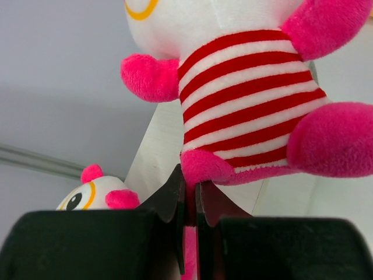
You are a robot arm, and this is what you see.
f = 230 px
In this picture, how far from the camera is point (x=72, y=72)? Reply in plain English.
The estimated depth of point (x=72, y=72) from the camera is 439 millimeters.
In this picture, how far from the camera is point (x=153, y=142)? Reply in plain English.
The estimated depth of point (x=153, y=142) from the camera is 339 millimeters.
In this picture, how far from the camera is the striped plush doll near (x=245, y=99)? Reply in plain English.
The estimated depth of the striped plush doll near (x=245, y=99) from the camera is 106 millimeters.
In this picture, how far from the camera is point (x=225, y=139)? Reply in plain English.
The estimated depth of point (x=225, y=139) from the camera is 112 millimeters.
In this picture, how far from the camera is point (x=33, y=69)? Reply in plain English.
The estimated depth of point (x=33, y=69) from the camera is 407 millimeters.
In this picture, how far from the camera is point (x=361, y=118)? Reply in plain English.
The estimated depth of point (x=361, y=118) from the camera is 90 millimeters.
